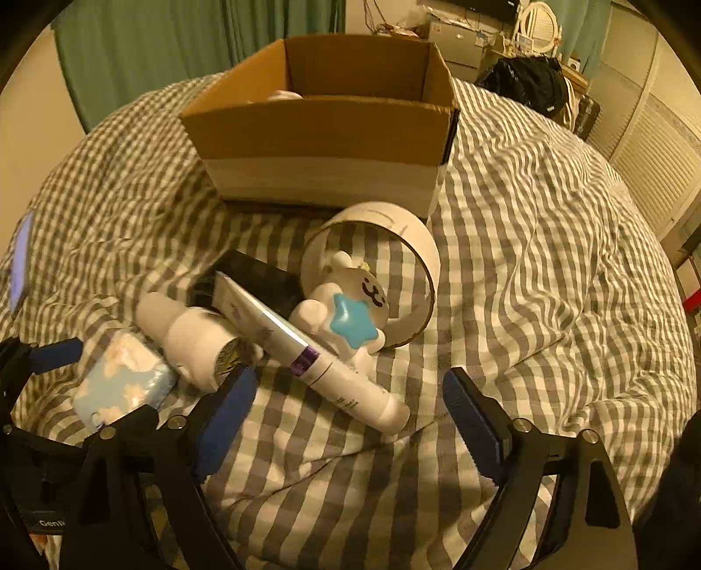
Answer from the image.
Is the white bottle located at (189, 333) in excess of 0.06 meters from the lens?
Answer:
yes
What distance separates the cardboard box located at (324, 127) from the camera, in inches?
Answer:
5 inches
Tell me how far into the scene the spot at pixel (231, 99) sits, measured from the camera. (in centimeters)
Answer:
17 centimeters
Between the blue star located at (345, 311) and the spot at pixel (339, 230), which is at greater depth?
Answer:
the spot at pixel (339, 230)
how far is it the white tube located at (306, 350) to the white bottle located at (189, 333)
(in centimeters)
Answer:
7 centimeters
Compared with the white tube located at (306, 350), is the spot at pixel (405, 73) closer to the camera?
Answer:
no
